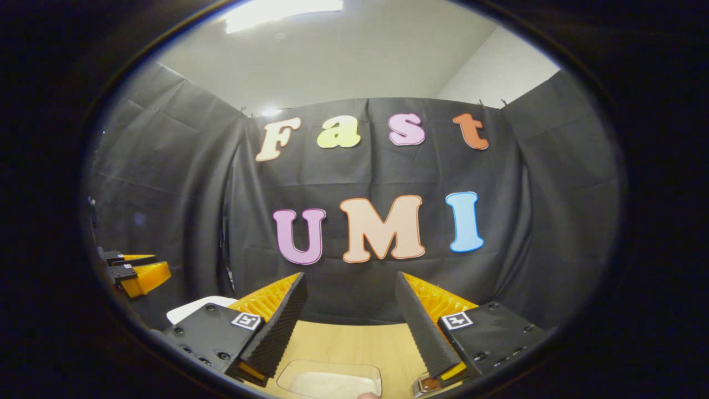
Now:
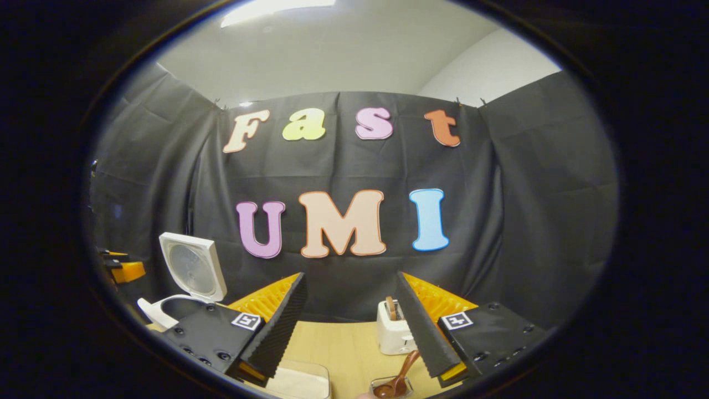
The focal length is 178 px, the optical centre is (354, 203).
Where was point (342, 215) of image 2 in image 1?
[383, 220]
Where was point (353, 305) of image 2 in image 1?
[392, 307]
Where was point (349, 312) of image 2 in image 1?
[386, 314]
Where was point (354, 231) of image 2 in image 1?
[394, 236]
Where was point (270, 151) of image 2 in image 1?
[306, 159]
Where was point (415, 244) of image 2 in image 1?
[452, 246]
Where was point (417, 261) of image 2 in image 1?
[454, 263]
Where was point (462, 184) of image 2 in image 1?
[494, 186]
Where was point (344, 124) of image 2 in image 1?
[378, 131]
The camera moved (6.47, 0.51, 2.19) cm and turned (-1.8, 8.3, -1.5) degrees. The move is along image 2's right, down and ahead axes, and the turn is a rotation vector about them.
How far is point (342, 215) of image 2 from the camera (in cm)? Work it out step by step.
In image 1: (383, 220)
Lens distortion: small
Without the rotation = (383, 220) rotated by (1.8, -8.3, 1.5) degrees = (357, 215)
Parallax in x = 357 - 342 = 15 px
Pixels from centre = 357 - 354 = 3 px
Depth = (focal length * move right - pixels from centre * move ahead) / parallax = (178 * 6.47 - 3 * 2.19) / 15 = (1151.66 - 6.57) / 15 = 1145.09 / 15 = 76.3 cm
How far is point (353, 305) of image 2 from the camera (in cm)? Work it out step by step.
In image 1: (392, 307)
Lens distortion: too large to triangulate
Depth ≈ 68.5 cm
